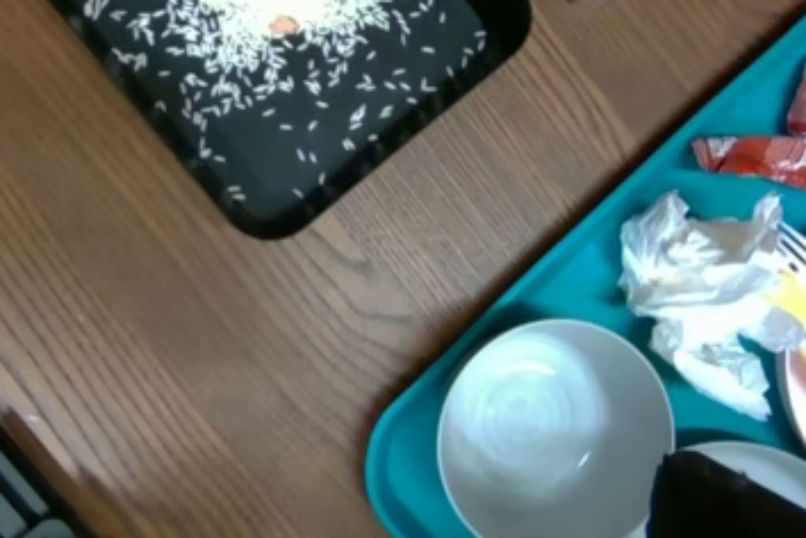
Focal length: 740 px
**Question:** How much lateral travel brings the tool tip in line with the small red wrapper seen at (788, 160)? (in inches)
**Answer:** 10.3 inches to the right or so.

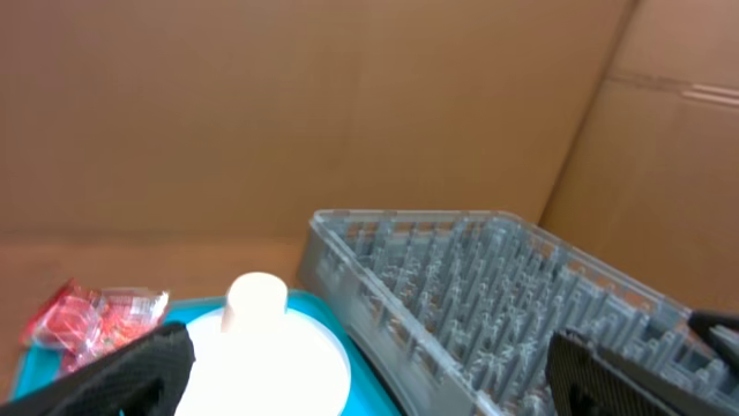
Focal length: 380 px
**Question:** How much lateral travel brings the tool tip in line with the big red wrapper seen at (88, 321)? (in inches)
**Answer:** 10.6 inches to the left or so.

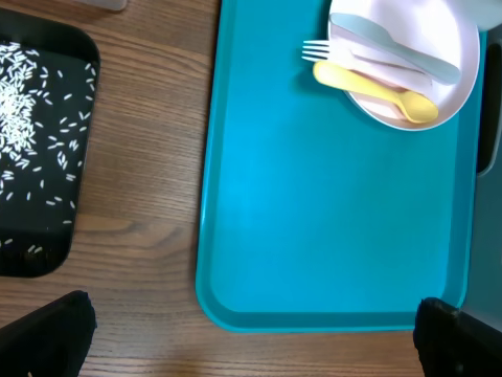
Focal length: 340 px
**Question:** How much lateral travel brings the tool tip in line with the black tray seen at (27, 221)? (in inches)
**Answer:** 7.3 inches to the left or so.

